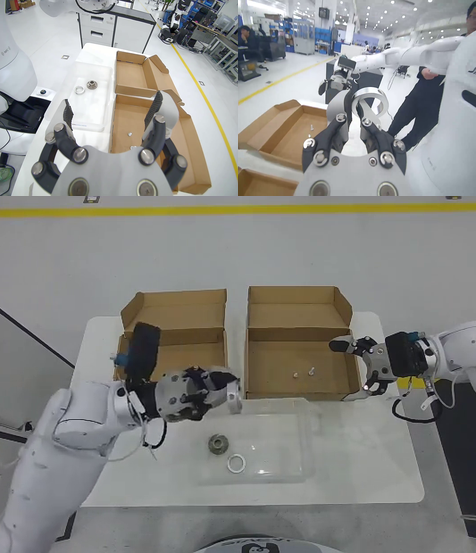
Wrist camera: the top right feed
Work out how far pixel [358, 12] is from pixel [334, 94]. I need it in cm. 735.2 centimeters.
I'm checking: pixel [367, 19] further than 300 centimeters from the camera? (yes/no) Yes.
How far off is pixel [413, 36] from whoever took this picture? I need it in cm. 593.0 centimeters.
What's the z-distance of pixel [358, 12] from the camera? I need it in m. 5.733 meters.
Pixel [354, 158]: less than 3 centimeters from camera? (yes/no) No.
